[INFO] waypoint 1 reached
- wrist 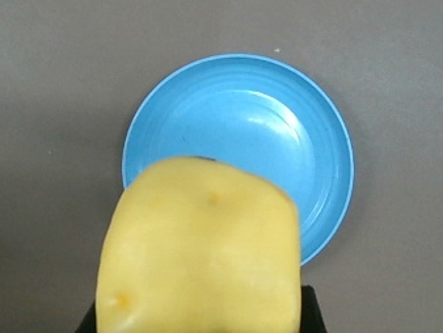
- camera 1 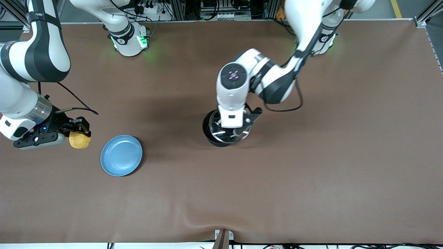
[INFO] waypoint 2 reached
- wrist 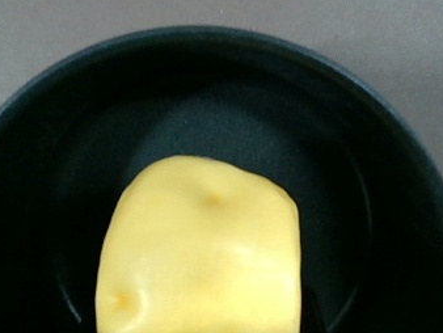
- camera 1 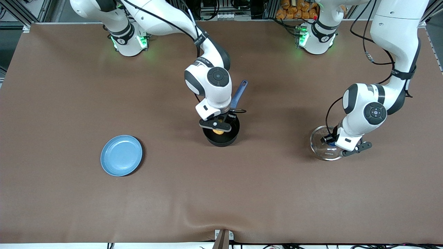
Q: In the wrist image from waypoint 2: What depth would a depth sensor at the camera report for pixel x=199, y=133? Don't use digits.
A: two hundred thirty-five millimetres
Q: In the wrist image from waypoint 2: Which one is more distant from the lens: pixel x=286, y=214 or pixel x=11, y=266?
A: pixel x=11, y=266
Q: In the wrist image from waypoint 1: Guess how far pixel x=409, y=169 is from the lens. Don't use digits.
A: four hundred thirty-eight millimetres
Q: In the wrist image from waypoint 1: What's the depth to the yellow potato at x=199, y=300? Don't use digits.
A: one hundred twenty-four millimetres
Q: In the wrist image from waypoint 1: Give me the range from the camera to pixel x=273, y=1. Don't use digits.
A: four hundred thirty-four millimetres
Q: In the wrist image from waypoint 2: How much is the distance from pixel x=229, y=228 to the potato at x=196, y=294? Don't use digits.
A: seventeen millimetres
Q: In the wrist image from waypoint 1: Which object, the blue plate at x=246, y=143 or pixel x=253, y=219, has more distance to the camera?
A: the blue plate at x=246, y=143
